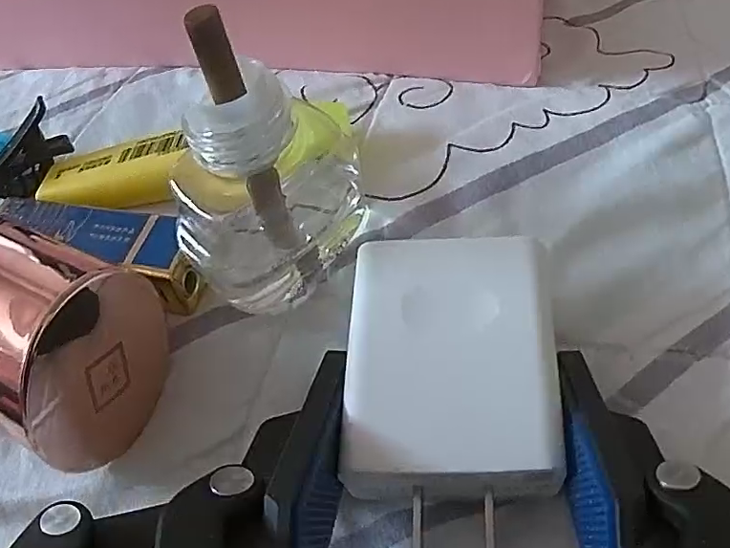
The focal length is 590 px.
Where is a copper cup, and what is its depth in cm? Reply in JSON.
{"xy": [54, 337], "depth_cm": 8.8}
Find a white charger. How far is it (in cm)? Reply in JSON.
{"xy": [452, 397], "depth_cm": 9.8}
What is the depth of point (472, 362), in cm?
10.1
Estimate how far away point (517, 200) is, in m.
0.15
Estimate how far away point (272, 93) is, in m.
0.11
